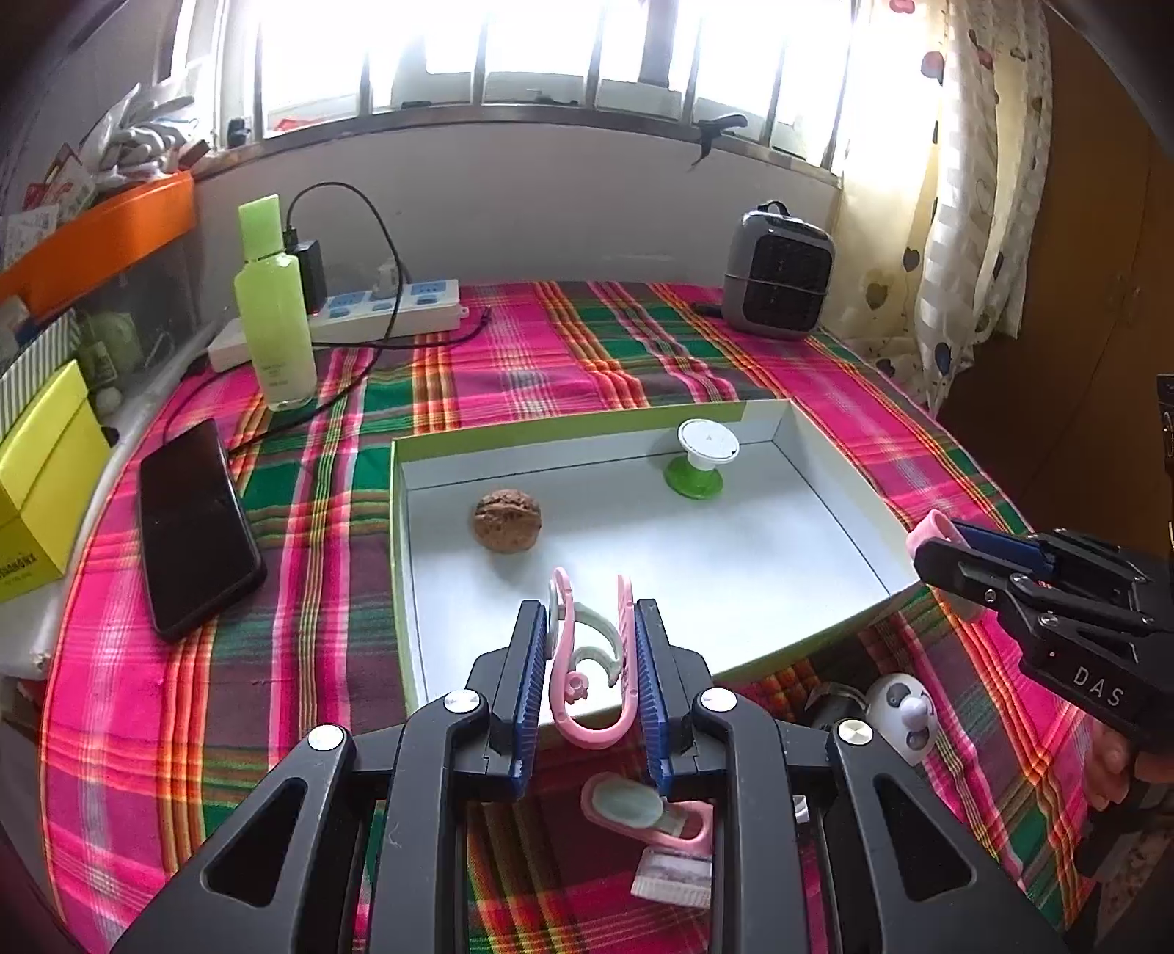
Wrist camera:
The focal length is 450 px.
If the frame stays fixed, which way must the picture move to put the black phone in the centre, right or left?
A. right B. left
A.
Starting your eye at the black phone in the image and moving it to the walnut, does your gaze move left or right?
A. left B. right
B.
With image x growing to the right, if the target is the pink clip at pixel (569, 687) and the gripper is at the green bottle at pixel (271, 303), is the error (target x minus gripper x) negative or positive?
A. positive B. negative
A.
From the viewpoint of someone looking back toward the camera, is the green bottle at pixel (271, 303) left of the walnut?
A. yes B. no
B.
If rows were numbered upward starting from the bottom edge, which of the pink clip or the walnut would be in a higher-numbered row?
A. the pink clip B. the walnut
B.
